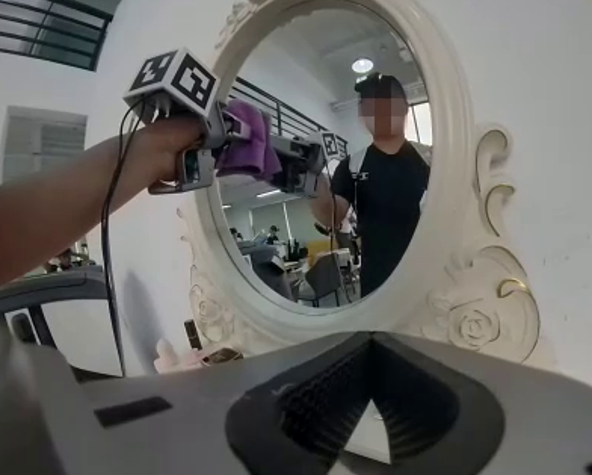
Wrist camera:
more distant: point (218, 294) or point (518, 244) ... point (218, 294)
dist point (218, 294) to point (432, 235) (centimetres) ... 41.1
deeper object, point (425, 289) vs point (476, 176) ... point (425, 289)
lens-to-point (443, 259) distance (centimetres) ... 21.5
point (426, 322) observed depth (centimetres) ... 24.2
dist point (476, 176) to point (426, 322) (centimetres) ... 18.6
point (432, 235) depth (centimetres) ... 21.7
